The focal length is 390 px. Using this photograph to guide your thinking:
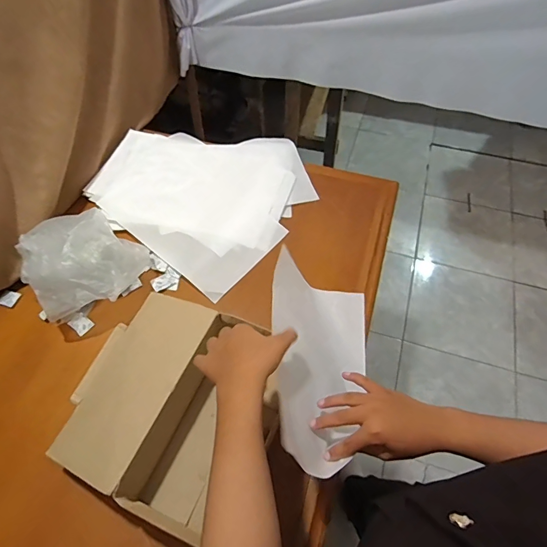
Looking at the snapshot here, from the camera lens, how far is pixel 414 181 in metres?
1.99

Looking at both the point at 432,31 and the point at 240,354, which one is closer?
the point at 240,354

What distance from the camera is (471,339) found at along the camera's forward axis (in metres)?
1.48

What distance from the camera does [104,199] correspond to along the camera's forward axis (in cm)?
82.0

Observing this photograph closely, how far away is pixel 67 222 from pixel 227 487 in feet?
1.74

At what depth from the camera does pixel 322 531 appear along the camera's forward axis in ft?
1.68

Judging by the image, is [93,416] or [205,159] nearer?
[93,416]

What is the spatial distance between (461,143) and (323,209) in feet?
5.46

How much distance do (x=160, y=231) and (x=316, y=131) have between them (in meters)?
1.25

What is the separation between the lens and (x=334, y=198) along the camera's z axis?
834 millimetres

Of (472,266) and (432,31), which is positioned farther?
(472,266)

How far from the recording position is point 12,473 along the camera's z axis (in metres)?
0.56

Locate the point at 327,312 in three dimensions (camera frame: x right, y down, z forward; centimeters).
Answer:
(9.5, 6.9, 67.9)

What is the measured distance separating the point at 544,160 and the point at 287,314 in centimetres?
206.7

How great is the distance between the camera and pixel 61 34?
2.282 feet

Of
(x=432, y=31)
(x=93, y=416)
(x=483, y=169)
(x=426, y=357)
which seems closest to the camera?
(x=93, y=416)

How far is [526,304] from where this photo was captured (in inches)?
59.15

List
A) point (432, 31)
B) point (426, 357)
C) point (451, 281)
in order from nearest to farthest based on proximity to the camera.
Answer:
point (432, 31), point (426, 357), point (451, 281)

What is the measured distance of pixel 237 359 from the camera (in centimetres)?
42.6

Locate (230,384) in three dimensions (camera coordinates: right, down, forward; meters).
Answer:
(-0.045, 0.116, 0.407)

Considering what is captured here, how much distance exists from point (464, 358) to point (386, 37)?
1.07 metres

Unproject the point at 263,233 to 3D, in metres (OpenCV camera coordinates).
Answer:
(-0.020, -0.081, 0.777)

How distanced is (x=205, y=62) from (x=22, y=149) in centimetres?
64.4
